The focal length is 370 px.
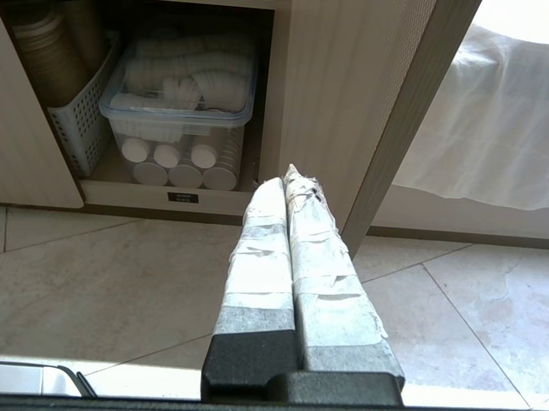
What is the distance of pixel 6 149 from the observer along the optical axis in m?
0.703

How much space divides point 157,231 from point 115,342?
0.911ft

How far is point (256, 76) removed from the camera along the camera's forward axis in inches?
33.02

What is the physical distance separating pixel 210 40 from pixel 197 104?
234 millimetres

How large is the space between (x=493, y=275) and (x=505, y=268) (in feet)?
0.159

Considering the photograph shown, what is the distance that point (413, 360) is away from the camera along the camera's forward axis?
75.5 centimetres

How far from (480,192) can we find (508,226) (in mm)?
208

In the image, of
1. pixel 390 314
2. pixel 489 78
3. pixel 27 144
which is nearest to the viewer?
pixel 489 78

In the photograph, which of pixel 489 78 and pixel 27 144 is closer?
pixel 489 78

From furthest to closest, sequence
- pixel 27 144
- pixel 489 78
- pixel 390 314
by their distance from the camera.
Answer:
pixel 390 314
pixel 27 144
pixel 489 78

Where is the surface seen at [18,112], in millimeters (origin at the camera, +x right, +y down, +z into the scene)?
(-465, -169, 637)

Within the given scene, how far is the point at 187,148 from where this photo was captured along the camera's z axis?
78.9cm

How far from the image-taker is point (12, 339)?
0.687 m

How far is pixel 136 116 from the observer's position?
0.699 meters

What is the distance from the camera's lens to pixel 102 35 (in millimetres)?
870

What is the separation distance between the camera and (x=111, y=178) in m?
0.849

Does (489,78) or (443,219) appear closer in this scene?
(489,78)

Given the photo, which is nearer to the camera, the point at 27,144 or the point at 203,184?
the point at 27,144

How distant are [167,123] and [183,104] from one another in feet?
0.292

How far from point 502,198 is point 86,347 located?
897 millimetres

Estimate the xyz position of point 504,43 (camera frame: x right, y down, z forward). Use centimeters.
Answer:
(36.5, -25.8, 59.7)

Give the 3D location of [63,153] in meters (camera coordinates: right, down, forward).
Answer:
(-0.429, -0.106, 0.722)

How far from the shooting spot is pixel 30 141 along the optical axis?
0.690 metres
